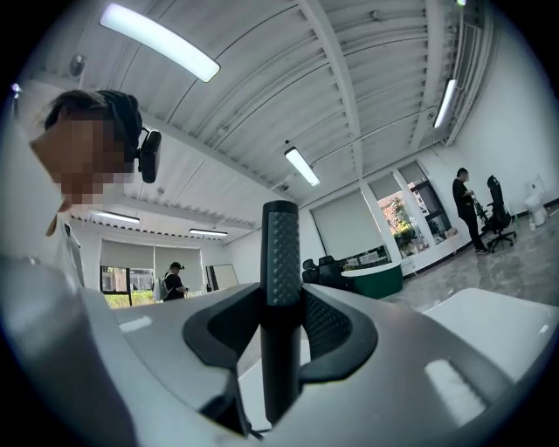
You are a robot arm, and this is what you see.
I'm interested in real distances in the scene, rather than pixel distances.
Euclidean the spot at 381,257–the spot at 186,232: 5.80 m.
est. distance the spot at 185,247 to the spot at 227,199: 2.89 m.
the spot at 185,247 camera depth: 3.99 m.
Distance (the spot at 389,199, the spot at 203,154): 3.96 m.
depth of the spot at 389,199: 2.74 m.
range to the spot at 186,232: 3.79 m.
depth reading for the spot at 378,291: 1.98 m.
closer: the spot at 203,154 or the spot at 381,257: The spot at 203,154.
